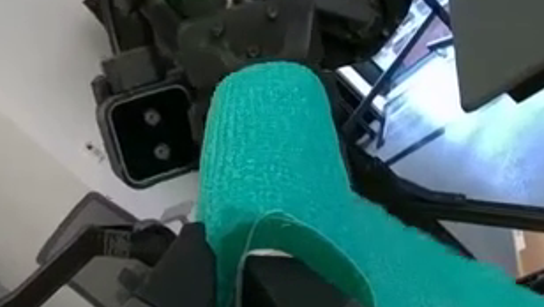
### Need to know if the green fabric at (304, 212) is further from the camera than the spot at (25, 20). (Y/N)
N

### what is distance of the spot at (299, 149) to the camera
roughly 0.11 m

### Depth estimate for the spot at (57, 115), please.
roughly 2.85 m

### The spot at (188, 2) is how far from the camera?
roughly 0.25 m

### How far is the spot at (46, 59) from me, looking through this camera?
roughly 2.95 m

